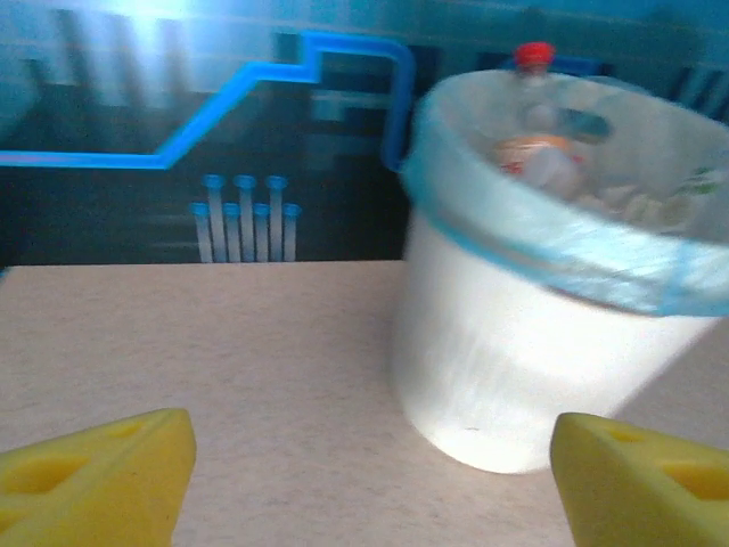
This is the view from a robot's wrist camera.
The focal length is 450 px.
Question: For alignment with the red cap, how should the TCP move across and up or down in its own frame (millimetres)?
Answer: Right by 138 mm, up by 70 mm.

Question: What's the along-axis gap between the gripper tips and the red cap (millimetres)?
Answer: Roughly 354 mm.

